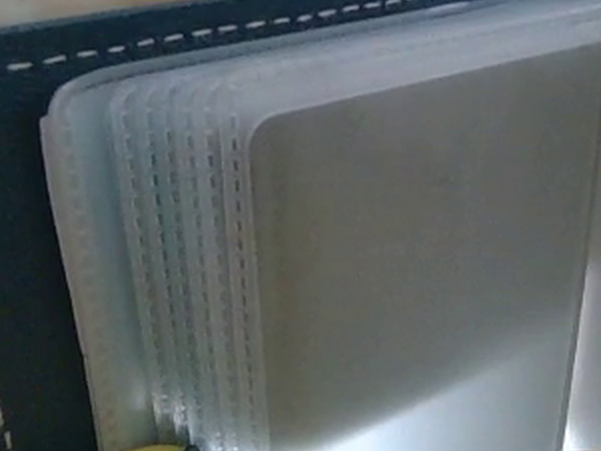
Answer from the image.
- What's the camera depth reading for the spot at (298, 370)?
- 8.8 centimeters
- Roughly how far is the spot at (484, 314) from the spot at (596, 306) in the actual scene?
- 2.4 centimeters
- Find the depth of the spot at (234, 214).
- 7.7 centimeters
- Depth estimate for the spot at (316, 410), please.
- 9.2 centimeters
- how far away is the spot at (596, 306) from the camera in this shot
- 11.5 centimeters
- Check whether the distance from the camera to the spot at (484, 314) is below 20 centimeters.
- Yep
- Please tell me the depth of the spot at (144, 402) as seen from the camera.
- 9.1 centimeters
